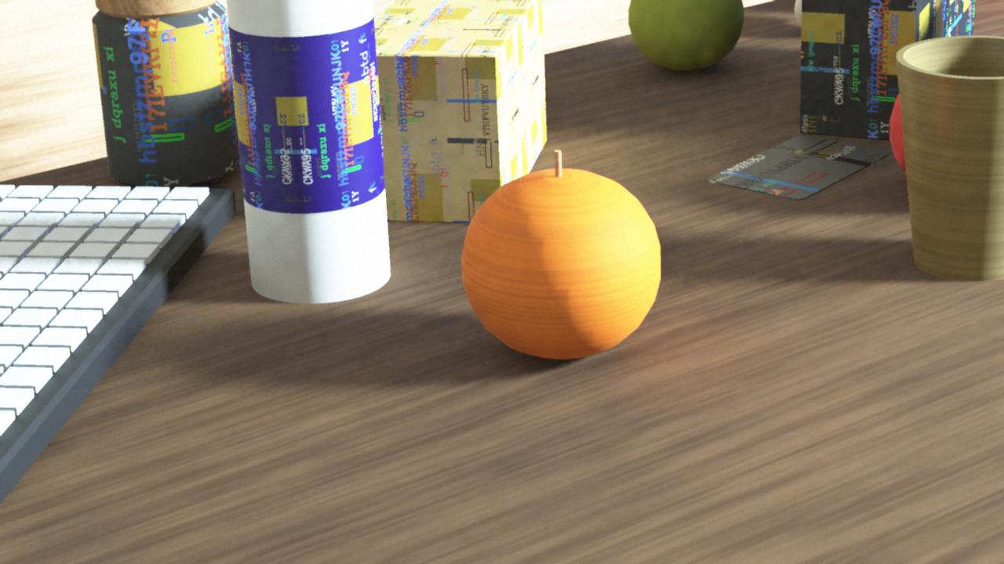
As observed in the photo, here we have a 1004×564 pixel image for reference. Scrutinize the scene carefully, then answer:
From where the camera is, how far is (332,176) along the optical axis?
2.792ft

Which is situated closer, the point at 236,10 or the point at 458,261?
the point at 236,10

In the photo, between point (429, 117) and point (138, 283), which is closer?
point (138, 283)

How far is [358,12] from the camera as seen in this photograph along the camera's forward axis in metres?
0.838

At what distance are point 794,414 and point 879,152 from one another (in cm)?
31.0

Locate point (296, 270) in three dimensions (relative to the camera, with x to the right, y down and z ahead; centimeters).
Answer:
(-8.6, -0.5, 86.5)

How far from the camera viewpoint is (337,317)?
85.4 centimetres

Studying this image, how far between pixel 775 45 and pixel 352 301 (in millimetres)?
447

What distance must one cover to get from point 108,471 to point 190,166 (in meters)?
0.302

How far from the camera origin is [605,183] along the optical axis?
78.8cm

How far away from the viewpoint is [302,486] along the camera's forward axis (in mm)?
711

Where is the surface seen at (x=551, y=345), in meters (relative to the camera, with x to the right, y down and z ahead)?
(0.019, 0.024, 0.780)

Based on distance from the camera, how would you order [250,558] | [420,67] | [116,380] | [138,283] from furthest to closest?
[420,67] → [138,283] → [116,380] → [250,558]

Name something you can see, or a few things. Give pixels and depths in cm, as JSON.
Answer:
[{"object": "card", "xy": [799, 167], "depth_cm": 101.0}]

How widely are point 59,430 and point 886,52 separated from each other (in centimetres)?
47.7

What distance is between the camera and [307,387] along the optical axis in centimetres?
78.9

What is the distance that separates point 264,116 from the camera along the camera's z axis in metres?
0.844

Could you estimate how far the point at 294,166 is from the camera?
2.781 feet
